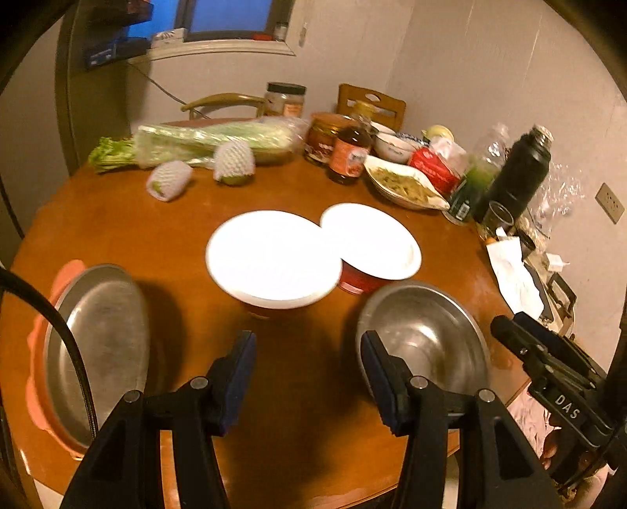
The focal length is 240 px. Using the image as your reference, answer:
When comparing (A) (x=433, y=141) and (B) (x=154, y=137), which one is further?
(A) (x=433, y=141)

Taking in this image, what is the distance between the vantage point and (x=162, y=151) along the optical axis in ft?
1.003

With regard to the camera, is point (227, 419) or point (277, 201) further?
point (277, 201)

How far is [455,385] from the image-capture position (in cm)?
18.7

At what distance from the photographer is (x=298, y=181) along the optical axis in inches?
15.01

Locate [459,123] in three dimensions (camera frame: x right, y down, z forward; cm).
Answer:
(66.1, -66.7, 76.2)

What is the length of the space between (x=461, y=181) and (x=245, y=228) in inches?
15.83

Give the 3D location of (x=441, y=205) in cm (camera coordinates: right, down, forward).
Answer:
(24.3, -12.7, 38.7)

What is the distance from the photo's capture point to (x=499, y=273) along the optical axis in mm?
319

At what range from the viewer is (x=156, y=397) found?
6.5 centimetres

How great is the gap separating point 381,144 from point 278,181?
0.303 meters

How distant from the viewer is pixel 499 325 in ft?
0.451

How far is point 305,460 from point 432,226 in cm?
39.9

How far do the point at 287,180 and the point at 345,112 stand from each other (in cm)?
96.4

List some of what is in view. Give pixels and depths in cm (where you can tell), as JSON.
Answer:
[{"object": "orange trivet", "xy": [37, 352]}, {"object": "round wooden table", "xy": [164, 231], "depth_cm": 25.2}, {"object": "flat steel plate", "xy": [98, 345]}, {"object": "dark sauce bottle", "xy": [348, 156], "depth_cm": 35.7}]

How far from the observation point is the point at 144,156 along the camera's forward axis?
299mm

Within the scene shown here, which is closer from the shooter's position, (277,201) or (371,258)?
(371,258)

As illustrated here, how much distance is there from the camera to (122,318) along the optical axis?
13.5 centimetres
